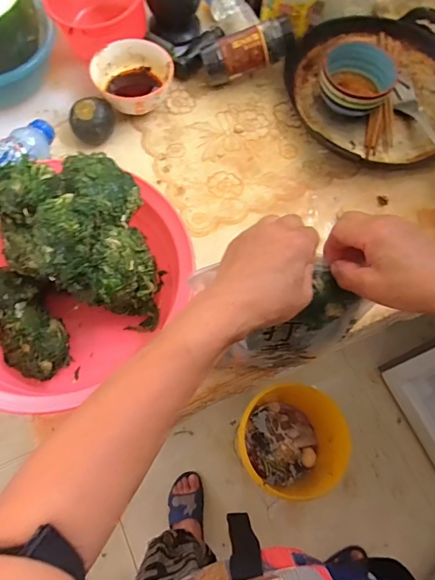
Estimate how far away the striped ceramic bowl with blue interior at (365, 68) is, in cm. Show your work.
Opposite edges: (319, 78), (397, 78)
Physical size ~ 13.3 cm
Size in pixels = 397 - 319 = 78 px
Focal length ~ 430 px
Distance = focal length * physical size / size in pixels = 430 * 13.3 / 78 = 73.3 cm
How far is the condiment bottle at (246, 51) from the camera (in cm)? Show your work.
Opposite edges: (203, 68), (292, 32)
Physical size ~ 16.6 cm
Size in pixels = sqrt((292 - 203)**2 + (68 - 32)**2) = 96 px
Distance = focal length * physical size / size in pixels = 430 * 16.6 / 96 = 74.4 cm
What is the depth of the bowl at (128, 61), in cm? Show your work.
Opposite edges: (88, 71), (174, 71)
Physical size ~ 14.2 cm
Size in pixels = 174 - 88 = 86 px
Distance = focal length * physical size / size in pixels = 430 * 14.2 / 86 = 71.0 cm
